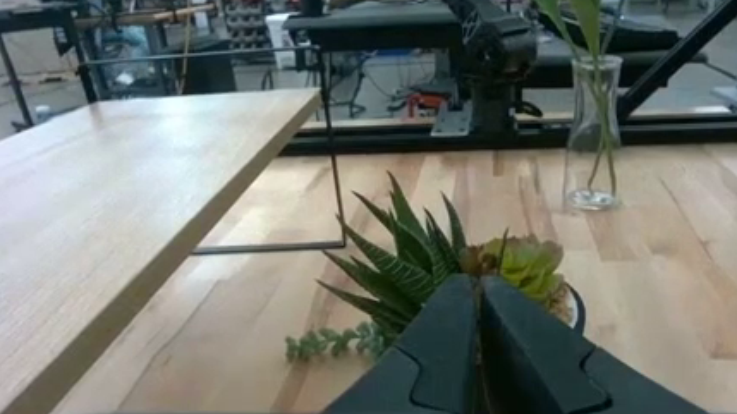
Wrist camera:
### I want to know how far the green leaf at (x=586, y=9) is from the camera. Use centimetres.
50.0 cm

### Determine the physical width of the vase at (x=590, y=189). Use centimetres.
4.4 cm

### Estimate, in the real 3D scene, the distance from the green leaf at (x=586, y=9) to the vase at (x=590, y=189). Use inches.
7.2 in

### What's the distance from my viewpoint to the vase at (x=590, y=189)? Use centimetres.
58.3 cm

